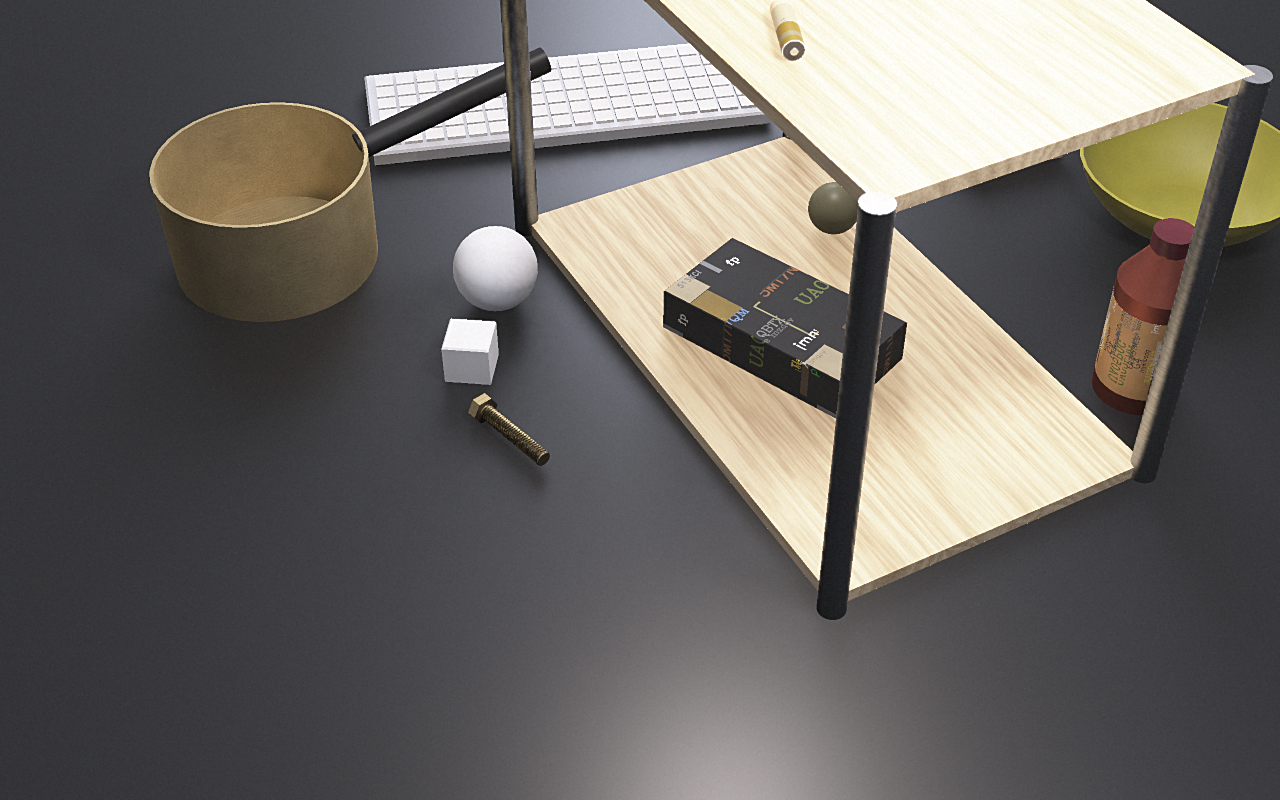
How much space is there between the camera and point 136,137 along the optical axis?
1.521 meters

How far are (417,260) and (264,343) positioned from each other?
0.150 metres

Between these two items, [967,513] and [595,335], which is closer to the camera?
[967,513]

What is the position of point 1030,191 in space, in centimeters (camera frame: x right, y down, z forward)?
(33.7, -18.0, 145.5)

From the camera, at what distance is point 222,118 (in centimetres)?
138.2

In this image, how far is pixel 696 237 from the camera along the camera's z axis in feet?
4.567

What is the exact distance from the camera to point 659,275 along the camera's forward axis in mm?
1356

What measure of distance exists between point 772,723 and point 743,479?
0.202 meters

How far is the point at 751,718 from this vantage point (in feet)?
3.447

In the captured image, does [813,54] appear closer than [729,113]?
Yes

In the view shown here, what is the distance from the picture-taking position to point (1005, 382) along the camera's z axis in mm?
1261

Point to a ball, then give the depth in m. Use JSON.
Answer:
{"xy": [495, 268], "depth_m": 1.293}

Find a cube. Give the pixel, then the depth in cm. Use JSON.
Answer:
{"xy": [470, 351], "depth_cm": 125.4}

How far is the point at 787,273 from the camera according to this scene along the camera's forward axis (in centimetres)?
129.7

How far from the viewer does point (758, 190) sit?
1440 mm

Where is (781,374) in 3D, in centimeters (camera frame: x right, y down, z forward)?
(10.4, -1.9, 124.5)

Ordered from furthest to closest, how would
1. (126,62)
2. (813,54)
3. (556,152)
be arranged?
1. (126,62)
2. (556,152)
3. (813,54)

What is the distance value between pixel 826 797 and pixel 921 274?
49.8cm

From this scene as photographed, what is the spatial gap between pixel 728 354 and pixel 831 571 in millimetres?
250
